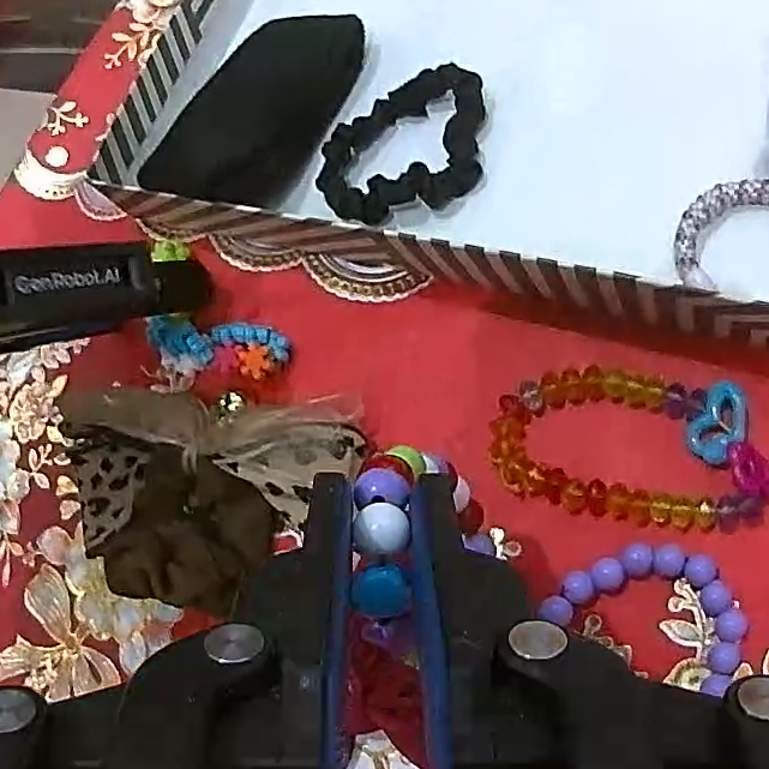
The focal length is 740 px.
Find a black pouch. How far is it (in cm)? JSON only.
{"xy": [246, 137], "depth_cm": 26.3}
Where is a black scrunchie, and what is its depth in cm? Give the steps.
Position in the image: (413, 98)
Edge pixels: (329, 205), (485, 107)
Apparent size = √((485 - 329)² + (205 - 107)²) = 184 px
Actual size ≈ 6.7 cm
Distance from the camera = focal length × actual size / apparent size = 740 × 6.7 / 184 = 26.9 cm
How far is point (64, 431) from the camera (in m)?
0.26
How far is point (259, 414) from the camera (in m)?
0.24
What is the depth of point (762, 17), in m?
0.23
